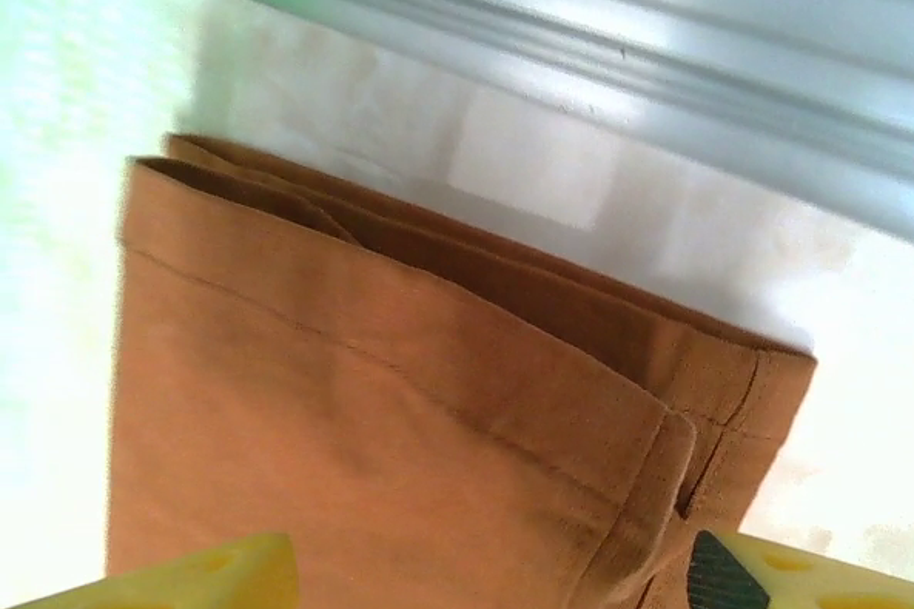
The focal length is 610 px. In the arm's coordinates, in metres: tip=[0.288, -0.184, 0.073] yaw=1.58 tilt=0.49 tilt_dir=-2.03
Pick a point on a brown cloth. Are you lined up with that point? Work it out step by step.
Brown cloth: at (361, 373)
Going straight down, the gripper lands at: (562, 477)
Offset right in the image ≈ -0.044 m
Offset up in the image ≈ 0.017 m
Image right, in the arm's axes = (cos(yaw), sin(yaw)) = (cos(1.58), sin(1.58)) = (-0.009, 1.000)
Image up, in the arm's axes = (-sin(yaw), cos(yaw)) = (-1.000, -0.009)
Move = offset right × image right + offset up × image up = -0.044 × (-0.009, 1.000) + 0.017 × (-1.000, -0.009) = (-0.017, -0.044) m
New position = tip + move = (0.288, -0.184) + (-0.017, -0.044) = (0.271, -0.228) m
Distance to move = √((-0.017)² + (-0.044)²) = 0.047 m
Lined up (within 0.02 m)? 0.047 ≥ 0.02, so no
